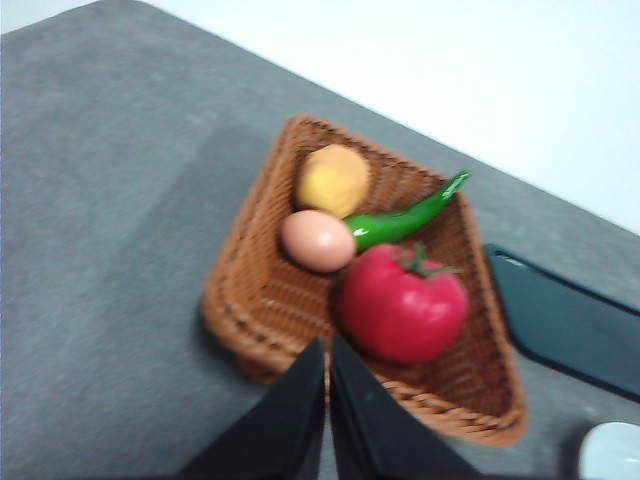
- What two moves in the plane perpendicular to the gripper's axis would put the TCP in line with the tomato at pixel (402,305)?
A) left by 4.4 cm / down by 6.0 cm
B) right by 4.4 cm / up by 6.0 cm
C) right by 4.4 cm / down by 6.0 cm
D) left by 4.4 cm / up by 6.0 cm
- C
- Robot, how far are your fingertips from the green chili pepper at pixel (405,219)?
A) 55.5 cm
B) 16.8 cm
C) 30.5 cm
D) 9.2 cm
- C
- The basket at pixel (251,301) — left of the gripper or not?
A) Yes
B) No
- A
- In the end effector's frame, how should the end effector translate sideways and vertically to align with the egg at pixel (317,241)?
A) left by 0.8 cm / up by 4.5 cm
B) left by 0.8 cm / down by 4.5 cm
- B
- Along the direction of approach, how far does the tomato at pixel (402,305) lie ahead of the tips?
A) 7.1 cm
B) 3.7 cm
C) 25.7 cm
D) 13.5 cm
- D
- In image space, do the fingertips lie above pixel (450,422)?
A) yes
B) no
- A
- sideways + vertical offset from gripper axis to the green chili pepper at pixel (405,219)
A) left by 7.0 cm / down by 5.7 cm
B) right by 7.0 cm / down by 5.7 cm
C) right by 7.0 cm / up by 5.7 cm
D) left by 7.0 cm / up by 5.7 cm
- B
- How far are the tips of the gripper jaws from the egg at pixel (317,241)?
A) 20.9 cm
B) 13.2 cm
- A
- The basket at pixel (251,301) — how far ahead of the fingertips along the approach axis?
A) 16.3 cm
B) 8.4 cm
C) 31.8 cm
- A
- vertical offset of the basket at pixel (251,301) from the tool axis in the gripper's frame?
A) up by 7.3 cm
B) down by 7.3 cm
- B
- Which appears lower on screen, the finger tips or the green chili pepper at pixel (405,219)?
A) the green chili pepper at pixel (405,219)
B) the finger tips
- B
